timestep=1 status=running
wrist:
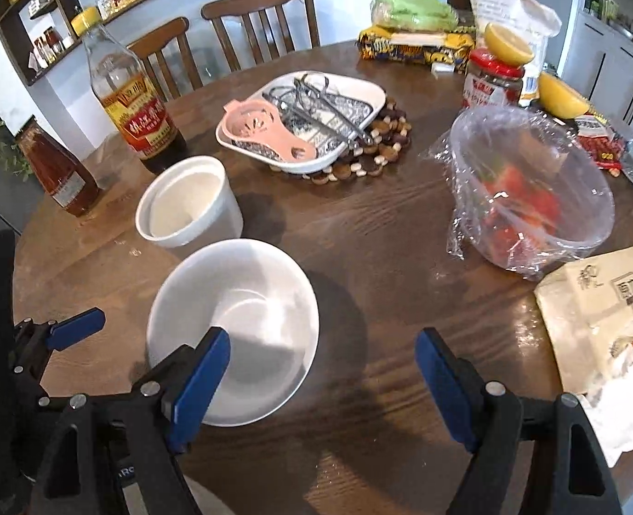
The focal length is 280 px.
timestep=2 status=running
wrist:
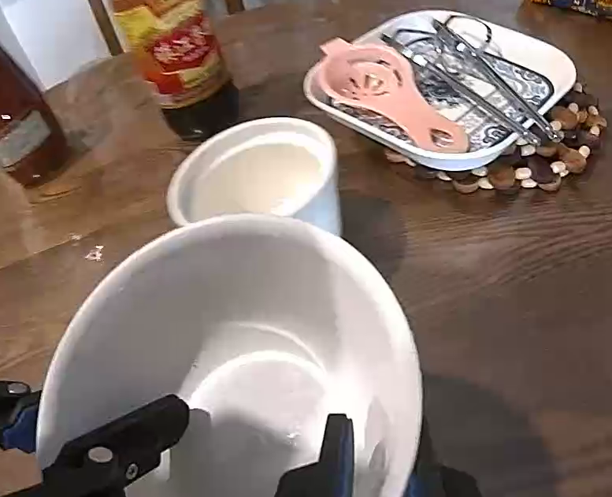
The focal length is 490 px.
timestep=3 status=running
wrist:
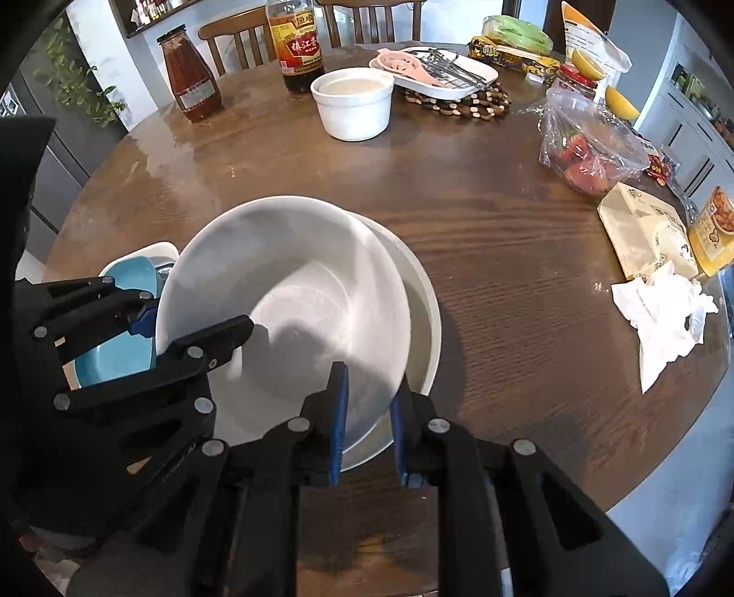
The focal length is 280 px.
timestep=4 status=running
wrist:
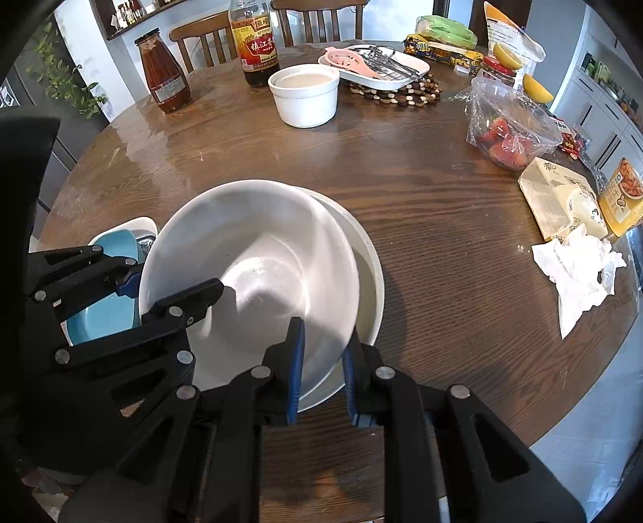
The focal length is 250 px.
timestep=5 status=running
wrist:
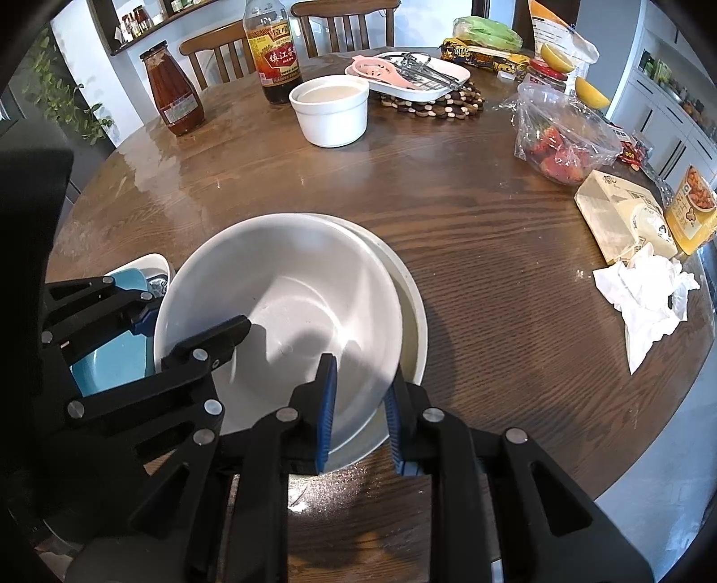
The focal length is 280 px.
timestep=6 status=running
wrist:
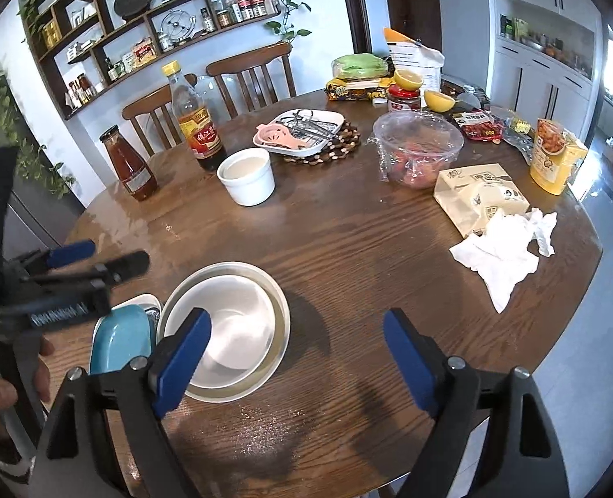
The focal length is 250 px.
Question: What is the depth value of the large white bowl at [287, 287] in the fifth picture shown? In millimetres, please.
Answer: 157 mm

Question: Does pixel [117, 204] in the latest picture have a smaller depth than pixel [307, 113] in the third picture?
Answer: no

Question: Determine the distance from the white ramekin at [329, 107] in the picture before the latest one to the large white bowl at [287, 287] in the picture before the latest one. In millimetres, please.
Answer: 181 mm

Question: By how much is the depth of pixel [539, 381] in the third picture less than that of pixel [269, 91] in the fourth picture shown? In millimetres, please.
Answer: 163 mm

